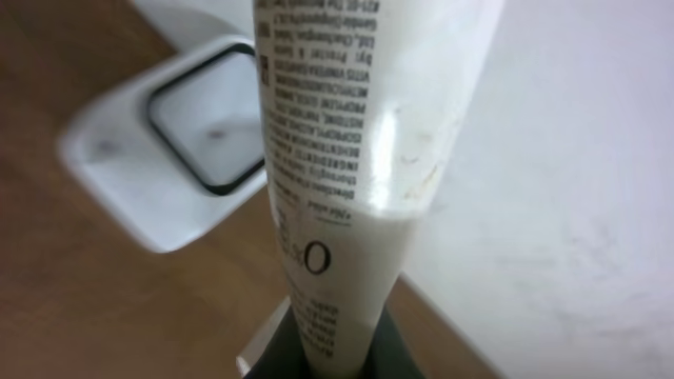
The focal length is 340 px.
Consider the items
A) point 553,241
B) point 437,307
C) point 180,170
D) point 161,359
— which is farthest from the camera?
point 437,307

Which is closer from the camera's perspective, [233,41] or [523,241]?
[233,41]

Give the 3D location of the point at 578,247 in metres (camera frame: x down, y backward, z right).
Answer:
(0.051, -0.287, 0.207)

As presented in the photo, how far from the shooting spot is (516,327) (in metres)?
0.40

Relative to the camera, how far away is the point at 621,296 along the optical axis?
1.009 feet

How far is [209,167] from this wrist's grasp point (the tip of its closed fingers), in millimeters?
142

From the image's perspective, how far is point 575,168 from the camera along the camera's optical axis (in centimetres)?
24.0

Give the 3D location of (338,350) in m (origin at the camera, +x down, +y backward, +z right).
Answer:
(0.031, -0.065, 0.001)

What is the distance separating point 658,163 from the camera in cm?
21.7

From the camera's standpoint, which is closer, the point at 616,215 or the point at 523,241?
the point at 616,215

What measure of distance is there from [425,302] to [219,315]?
10.67 inches

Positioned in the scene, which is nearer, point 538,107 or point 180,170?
point 180,170

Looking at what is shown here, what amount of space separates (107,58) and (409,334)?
38.9 cm

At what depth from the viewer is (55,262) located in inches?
7.65

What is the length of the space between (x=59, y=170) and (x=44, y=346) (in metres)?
0.10

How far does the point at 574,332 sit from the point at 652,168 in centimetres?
23.1

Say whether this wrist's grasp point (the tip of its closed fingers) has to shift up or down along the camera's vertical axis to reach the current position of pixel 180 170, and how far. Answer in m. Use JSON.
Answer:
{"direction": "up", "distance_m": 0.045}

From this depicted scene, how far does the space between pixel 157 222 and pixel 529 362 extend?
0.48m

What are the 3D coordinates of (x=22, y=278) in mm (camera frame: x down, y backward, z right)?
(49, -183, -168)

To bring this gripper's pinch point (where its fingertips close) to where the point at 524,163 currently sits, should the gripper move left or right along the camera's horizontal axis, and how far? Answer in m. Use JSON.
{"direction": "right", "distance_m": 0.141}

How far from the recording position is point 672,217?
0.785 ft

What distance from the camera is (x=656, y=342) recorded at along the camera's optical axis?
0.33 m

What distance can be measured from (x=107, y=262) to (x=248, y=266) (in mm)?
98

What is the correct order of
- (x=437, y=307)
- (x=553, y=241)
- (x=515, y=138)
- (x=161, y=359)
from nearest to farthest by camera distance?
(x=161, y=359), (x=515, y=138), (x=553, y=241), (x=437, y=307)

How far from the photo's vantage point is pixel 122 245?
8.66 inches

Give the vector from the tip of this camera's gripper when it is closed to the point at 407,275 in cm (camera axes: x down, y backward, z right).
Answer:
(6.9, -31.3, 8.7)

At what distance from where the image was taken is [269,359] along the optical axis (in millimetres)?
61
